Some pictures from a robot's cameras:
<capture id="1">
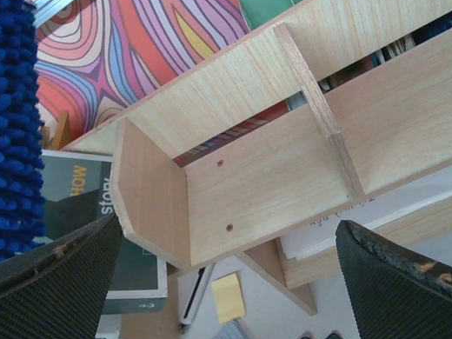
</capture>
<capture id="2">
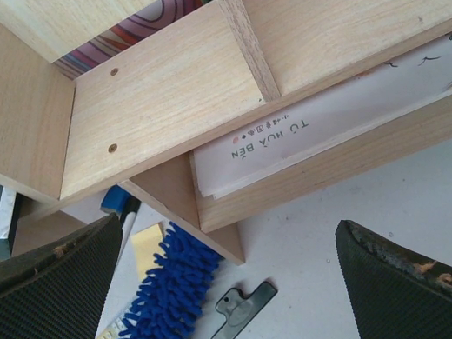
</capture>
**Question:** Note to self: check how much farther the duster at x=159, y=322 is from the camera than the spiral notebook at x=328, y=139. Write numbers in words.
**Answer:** seven centimetres

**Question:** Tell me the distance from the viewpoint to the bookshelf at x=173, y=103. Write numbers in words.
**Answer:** twenty-seven centimetres

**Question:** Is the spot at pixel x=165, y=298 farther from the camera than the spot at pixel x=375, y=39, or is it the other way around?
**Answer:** the spot at pixel x=165, y=298

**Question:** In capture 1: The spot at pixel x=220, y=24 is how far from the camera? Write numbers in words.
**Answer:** sixty-eight centimetres

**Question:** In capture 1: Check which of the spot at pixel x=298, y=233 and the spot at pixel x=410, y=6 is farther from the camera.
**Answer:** the spot at pixel x=298, y=233

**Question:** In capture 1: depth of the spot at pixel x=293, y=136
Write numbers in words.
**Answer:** thirty-nine centimetres

